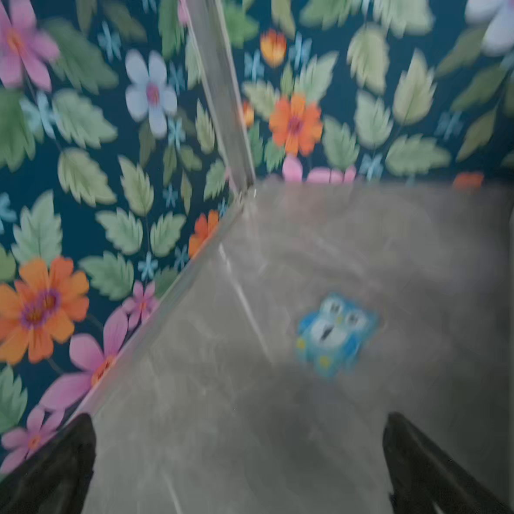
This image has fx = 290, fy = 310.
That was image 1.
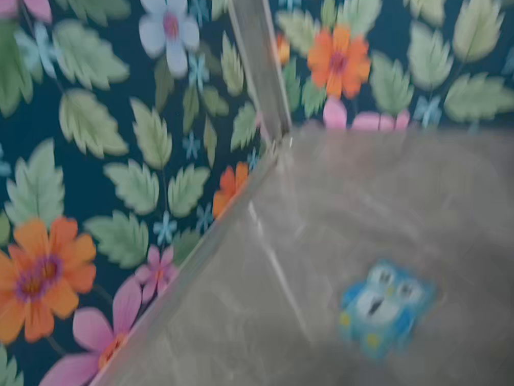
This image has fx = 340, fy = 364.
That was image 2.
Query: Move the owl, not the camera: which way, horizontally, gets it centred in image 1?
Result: Left.
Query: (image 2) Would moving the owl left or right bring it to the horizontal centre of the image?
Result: Left.
